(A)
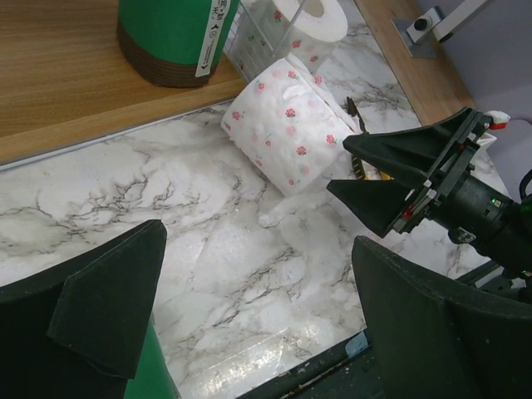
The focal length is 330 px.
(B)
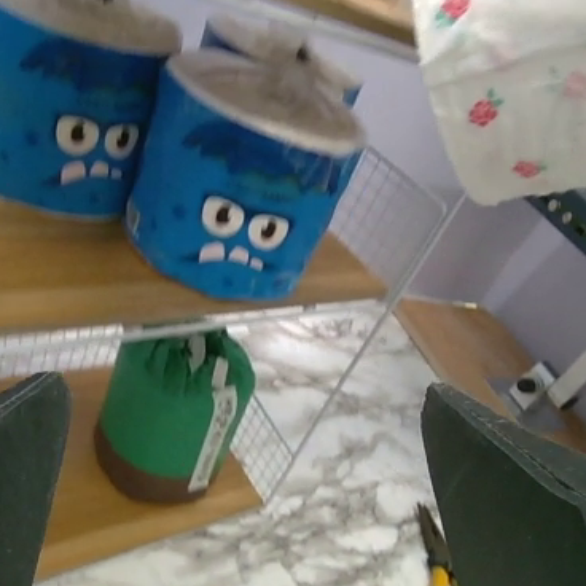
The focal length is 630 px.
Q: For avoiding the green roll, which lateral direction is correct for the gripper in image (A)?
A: Right
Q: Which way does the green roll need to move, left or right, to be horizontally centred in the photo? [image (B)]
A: Right
